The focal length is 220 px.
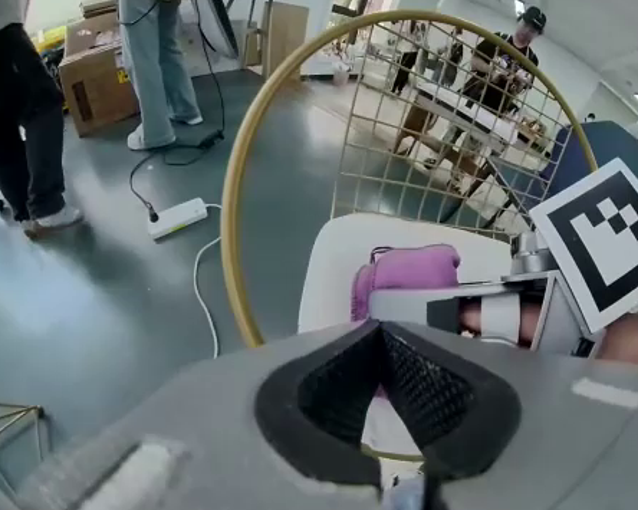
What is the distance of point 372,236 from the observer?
26.7cm

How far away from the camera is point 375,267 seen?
0.180 metres

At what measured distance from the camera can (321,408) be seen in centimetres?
8.2

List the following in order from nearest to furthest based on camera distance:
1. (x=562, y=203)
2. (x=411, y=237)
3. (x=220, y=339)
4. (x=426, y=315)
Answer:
(x=562, y=203)
(x=426, y=315)
(x=411, y=237)
(x=220, y=339)

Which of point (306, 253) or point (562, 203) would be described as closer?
point (562, 203)

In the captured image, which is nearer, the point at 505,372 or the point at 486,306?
the point at 505,372

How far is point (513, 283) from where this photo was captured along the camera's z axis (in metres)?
0.085

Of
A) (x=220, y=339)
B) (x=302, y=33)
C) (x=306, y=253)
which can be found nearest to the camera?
(x=220, y=339)

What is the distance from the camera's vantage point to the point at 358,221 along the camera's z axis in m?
0.269

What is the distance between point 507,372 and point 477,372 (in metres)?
0.016

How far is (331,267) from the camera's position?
22.1 cm

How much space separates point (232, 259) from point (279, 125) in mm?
1353

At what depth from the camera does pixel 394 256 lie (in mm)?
175

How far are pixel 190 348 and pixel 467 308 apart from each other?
0.691 metres

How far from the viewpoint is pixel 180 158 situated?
0.961 meters

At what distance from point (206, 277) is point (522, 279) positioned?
76.4cm

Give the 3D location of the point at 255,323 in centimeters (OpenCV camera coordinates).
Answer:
(-4.4, 4.6, 15.0)

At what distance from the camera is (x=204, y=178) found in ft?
2.977

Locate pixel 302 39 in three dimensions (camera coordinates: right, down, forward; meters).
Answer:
(-0.360, -2.472, 1.858)

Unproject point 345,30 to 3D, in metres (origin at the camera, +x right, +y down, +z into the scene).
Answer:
(0.011, -0.207, 0.139)

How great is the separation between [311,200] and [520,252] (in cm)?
87.3

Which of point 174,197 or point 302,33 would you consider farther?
point 302,33

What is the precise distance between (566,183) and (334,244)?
992 mm
